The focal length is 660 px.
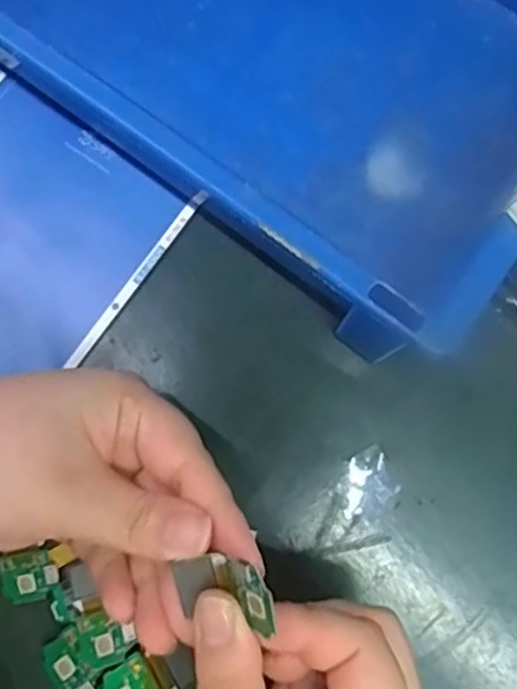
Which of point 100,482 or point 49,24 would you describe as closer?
point 100,482

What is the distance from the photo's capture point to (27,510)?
22.0cm

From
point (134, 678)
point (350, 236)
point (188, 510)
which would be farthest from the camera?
point (350, 236)

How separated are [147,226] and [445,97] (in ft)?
0.522

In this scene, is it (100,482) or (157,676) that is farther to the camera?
(157,676)

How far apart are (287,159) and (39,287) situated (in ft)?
0.437

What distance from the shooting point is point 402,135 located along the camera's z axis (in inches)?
12.13

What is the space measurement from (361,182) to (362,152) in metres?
0.016

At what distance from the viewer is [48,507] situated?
0.722 ft

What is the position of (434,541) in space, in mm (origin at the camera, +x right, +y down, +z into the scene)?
(74, 82, 294)

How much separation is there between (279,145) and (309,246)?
8.9 centimetres

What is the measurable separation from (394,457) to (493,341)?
70 millimetres

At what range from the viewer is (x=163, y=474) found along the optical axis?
23.5 cm

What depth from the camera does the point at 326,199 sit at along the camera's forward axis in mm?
303

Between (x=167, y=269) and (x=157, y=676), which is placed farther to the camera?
(x=167, y=269)

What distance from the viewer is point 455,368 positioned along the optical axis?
304mm

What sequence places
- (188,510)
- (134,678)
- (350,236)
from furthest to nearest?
(350,236) > (134,678) > (188,510)

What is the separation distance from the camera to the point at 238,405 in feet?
0.999

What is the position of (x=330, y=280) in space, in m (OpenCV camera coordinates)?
(0.026, -0.024, 0.242)

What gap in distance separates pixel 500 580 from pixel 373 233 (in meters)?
0.156

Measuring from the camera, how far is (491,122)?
1.032 ft

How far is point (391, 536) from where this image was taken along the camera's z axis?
294 mm

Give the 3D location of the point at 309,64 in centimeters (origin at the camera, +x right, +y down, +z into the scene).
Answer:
(2.5, -13.9, 31.7)
